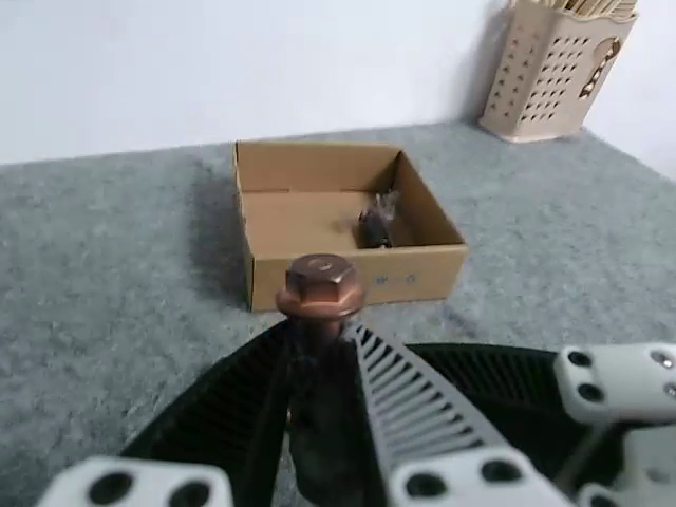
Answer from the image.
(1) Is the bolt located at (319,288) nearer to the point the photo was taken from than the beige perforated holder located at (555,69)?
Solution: yes
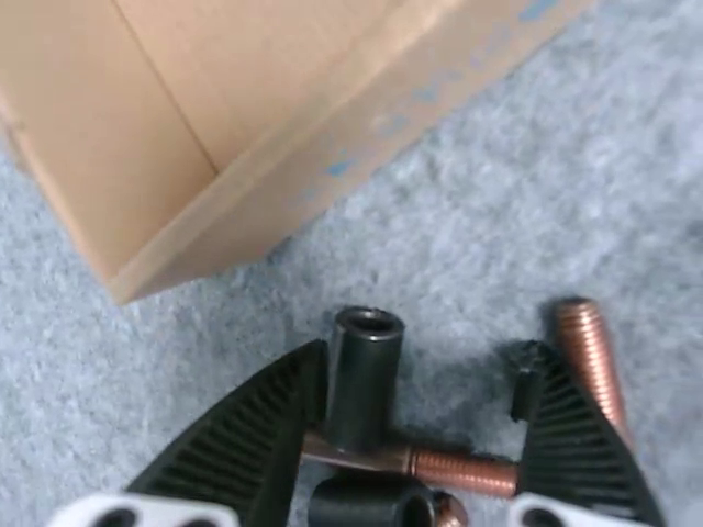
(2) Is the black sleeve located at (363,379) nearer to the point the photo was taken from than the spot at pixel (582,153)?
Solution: no
